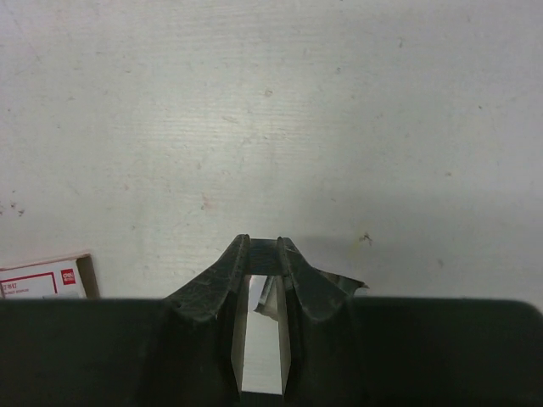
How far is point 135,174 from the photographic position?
21.4 cm

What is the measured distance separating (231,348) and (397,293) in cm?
16.0

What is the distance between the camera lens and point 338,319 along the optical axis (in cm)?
4.0

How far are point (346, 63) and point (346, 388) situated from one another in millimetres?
191

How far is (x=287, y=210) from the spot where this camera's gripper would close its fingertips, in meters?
0.059

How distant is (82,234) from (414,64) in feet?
0.767

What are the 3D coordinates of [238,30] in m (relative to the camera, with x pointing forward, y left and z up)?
(0.200, 0.019, 0.103)

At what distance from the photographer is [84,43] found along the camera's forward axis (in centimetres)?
21.1

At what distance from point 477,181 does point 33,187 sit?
0.282 metres

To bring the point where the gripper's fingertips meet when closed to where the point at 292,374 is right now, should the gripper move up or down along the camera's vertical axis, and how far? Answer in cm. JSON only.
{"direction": "down", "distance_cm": 1.8}

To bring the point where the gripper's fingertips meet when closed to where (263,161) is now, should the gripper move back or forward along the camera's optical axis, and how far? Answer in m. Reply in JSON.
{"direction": "forward", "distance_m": 0.055}

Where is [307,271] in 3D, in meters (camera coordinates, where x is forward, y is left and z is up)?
(0.100, -0.011, -0.021)

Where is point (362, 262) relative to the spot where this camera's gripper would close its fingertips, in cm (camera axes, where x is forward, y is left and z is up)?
(5.4, -5.9, -1.8)

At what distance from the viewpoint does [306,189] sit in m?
0.203

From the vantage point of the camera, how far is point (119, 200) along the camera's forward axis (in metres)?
0.217

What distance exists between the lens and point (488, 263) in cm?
19.5

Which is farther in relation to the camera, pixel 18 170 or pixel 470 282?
pixel 18 170

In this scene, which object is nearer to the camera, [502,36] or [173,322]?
[173,322]

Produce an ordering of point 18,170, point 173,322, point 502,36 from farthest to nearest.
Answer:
point 18,170, point 502,36, point 173,322

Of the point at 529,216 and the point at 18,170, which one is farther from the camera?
the point at 18,170

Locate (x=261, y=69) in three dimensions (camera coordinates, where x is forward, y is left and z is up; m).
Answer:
(0.200, 0.005, 0.080)

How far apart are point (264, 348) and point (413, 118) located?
0.170m

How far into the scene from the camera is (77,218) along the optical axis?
221mm

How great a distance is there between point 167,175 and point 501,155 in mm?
200

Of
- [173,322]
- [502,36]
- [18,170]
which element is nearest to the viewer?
[173,322]

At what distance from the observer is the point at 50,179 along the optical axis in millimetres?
221

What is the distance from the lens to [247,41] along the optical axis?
200mm
